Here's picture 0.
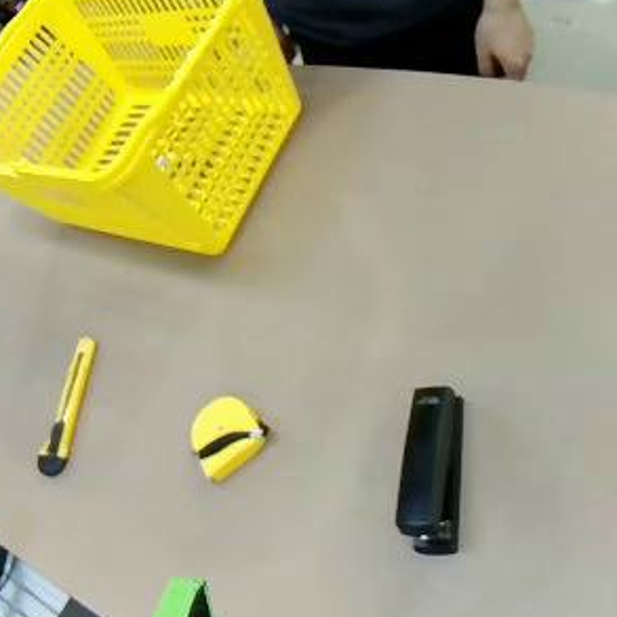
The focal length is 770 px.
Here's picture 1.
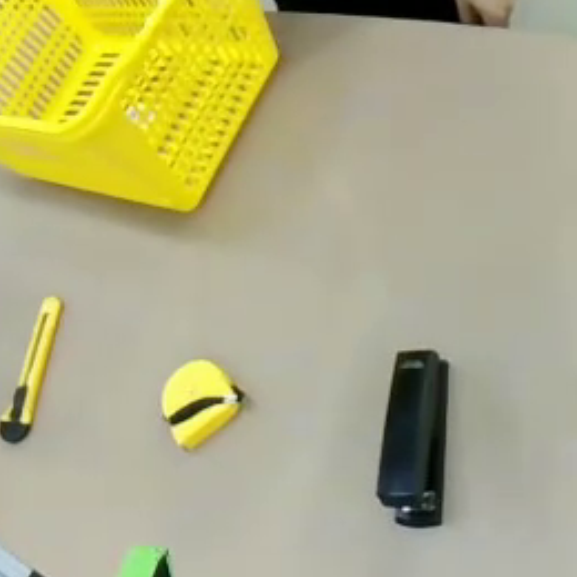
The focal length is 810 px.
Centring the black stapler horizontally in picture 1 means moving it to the left.
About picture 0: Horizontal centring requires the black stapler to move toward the left.
